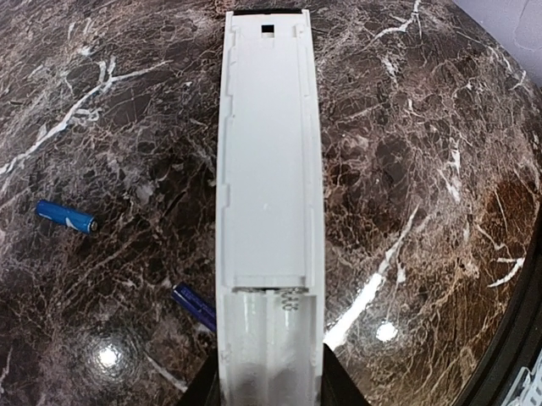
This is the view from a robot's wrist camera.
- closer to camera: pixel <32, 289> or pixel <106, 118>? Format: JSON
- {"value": "pixel <32, 289>"}
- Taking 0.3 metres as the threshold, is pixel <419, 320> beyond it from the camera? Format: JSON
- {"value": false}
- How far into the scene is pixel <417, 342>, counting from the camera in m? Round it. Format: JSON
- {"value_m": 0.15}
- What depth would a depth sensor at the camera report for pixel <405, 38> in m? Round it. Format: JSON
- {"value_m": 0.22}
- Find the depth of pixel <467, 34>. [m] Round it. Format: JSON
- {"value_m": 0.24}
